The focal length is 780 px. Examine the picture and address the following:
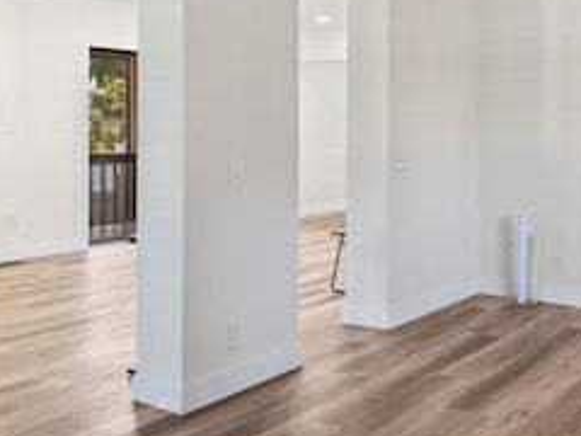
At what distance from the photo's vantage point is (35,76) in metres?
7.53

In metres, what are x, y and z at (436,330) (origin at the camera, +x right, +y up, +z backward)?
(0.91, -0.68, -4.76)

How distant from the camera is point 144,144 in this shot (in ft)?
12.0

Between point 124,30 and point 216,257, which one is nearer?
point 216,257

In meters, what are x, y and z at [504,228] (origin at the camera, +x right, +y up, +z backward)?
(1.58, -0.08, -5.59)

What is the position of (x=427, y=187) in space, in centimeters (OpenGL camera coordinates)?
(92, 21, -513)

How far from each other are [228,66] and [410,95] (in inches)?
65.0

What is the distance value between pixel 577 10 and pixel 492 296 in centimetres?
213

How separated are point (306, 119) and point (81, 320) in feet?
22.2

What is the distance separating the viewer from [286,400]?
145 inches

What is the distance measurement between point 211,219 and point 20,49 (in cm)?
456

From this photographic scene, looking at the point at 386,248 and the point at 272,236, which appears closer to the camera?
the point at 272,236

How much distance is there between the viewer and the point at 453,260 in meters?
5.44

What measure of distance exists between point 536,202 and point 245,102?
8.54 feet

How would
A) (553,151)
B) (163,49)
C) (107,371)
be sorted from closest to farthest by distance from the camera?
1. (163,49)
2. (107,371)
3. (553,151)

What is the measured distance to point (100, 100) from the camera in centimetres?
898

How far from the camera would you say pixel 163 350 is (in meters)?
3.65

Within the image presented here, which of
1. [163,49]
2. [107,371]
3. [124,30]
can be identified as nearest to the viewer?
[163,49]

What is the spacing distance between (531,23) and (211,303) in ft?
10.3

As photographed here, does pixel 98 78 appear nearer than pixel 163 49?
No

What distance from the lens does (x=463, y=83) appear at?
5.41m

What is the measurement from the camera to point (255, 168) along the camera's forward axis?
151 inches

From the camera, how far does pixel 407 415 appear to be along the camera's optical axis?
11.3 ft
